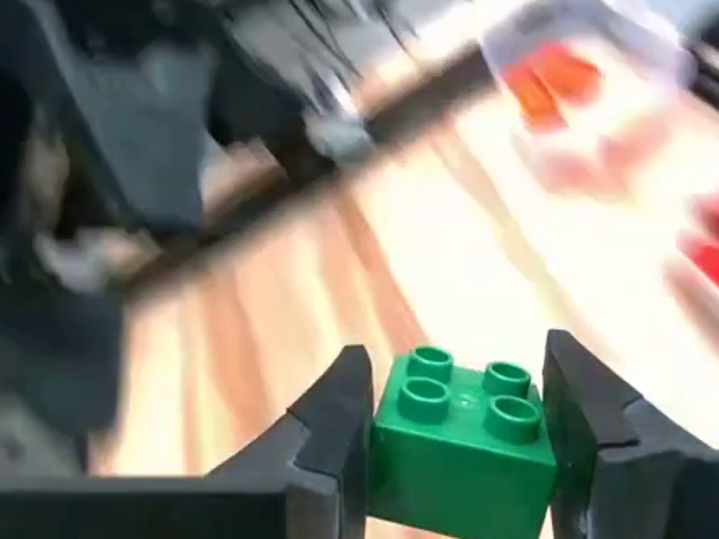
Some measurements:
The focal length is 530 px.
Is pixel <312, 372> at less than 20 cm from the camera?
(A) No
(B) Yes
(A)
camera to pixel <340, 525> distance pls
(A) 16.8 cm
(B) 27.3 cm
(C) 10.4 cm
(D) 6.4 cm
(D)
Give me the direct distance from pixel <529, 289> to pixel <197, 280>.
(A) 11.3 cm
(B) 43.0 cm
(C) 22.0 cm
(B)
